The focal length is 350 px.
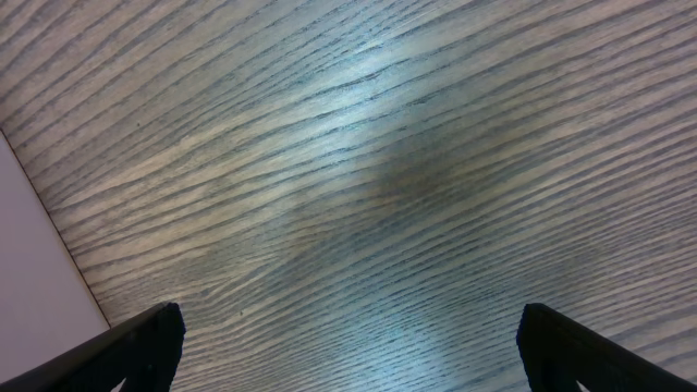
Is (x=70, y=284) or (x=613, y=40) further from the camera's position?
(x=70, y=284)

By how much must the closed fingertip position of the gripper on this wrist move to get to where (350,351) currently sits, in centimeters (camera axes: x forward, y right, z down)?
(8.4, 0.3, 4.5)

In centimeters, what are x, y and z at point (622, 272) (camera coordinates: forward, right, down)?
(15.6, 12.4, 3.5)

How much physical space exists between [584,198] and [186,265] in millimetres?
191

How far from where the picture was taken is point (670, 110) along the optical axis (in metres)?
0.143

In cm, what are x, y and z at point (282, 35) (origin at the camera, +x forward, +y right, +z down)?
(15.7, -2.8, -7.1)

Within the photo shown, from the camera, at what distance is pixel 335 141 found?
0.531ft

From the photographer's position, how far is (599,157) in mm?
149

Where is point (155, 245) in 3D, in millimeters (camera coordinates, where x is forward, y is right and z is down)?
(182, -99, 26)

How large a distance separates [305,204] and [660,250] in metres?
0.159

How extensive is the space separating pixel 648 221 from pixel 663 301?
0.124 ft

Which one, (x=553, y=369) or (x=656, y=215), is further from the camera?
(x=656, y=215)

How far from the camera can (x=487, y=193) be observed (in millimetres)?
157

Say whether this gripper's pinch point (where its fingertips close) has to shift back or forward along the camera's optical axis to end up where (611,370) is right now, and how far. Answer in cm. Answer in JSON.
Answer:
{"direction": "back", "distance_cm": 3.2}

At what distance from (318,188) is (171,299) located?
3.97 inches

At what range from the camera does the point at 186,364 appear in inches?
7.56

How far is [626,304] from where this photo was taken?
0.519 ft

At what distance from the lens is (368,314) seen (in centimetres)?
17.4

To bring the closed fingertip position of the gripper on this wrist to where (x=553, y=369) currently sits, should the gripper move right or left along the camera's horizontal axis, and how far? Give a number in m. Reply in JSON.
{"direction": "right", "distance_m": 0.048}

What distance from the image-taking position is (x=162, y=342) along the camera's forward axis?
0.282 ft

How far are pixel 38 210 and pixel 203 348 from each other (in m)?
0.112

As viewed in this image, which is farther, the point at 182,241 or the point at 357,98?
the point at 182,241

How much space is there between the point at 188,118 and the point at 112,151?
45 millimetres

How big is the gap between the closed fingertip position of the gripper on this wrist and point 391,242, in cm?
7.6

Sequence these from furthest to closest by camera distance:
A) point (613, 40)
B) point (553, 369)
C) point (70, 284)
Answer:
point (70, 284), point (613, 40), point (553, 369)

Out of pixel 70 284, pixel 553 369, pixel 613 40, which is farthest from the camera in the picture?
pixel 70 284

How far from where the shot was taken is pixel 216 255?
0.179m
